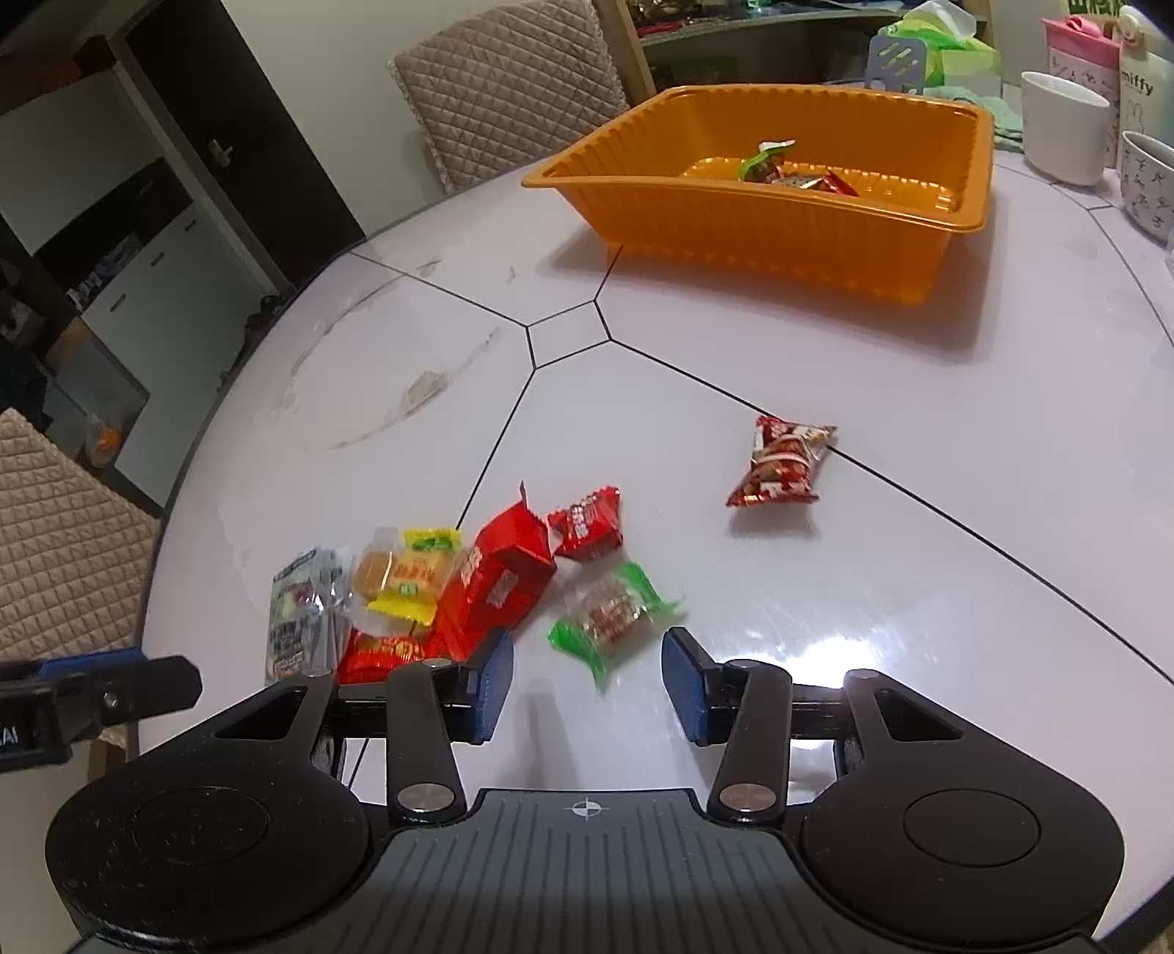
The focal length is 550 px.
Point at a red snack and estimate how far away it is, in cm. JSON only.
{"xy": [588, 525], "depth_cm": 20.2}
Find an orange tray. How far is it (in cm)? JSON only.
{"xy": [650, 180], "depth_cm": 25.7}
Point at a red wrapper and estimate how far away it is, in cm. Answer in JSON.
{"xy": [784, 459], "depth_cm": 19.4}
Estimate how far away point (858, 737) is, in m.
0.068
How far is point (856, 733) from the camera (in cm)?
6.9
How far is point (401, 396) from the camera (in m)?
0.334
